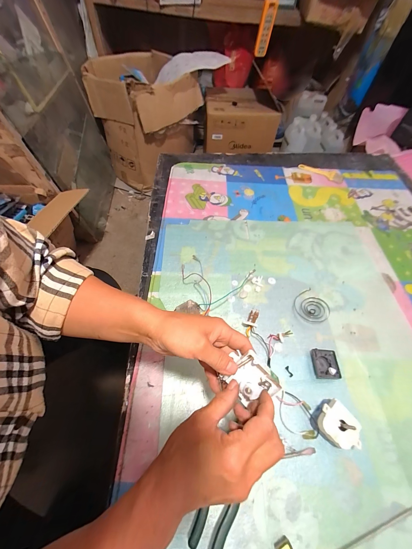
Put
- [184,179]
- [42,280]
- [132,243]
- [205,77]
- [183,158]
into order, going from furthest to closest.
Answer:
[205,77]
[132,243]
[183,158]
[184,179]
[42,280]

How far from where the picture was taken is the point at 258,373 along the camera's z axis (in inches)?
10.76

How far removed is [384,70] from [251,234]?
1123 millimetres

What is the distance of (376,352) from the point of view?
18.70 inches

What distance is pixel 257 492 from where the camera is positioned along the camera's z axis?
1.141 ft

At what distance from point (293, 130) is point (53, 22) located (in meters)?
1.129

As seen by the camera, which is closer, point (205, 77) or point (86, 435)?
point (86, 435)

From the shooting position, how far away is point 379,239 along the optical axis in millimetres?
662

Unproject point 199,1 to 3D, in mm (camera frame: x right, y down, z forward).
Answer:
(-28, -1108, 885)

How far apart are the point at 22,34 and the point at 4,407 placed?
1047 millimetres

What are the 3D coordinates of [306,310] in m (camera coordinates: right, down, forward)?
(0.241, 0.087, 0.524)

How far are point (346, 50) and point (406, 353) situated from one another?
4.786ft

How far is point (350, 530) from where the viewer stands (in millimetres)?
325

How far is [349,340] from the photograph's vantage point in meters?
0.487

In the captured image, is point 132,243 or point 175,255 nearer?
point 175,255

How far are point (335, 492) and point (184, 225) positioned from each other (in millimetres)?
660

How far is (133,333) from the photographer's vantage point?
0.271 meters

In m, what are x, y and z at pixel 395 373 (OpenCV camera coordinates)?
(0.392, 0.205, 0.450)

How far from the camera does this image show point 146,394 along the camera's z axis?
41.9cm

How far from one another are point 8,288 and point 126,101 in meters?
0.898

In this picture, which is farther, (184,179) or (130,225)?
(130,225)

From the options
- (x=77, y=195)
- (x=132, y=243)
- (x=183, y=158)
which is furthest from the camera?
(x=132, y=243)

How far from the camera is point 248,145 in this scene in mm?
1112
